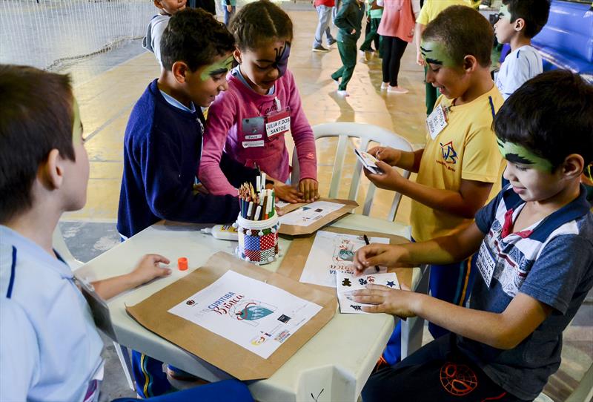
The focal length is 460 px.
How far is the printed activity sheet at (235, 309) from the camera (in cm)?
98.4
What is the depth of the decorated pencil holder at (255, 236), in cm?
115.3
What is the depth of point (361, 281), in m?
1.114
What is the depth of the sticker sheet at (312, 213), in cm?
143.1
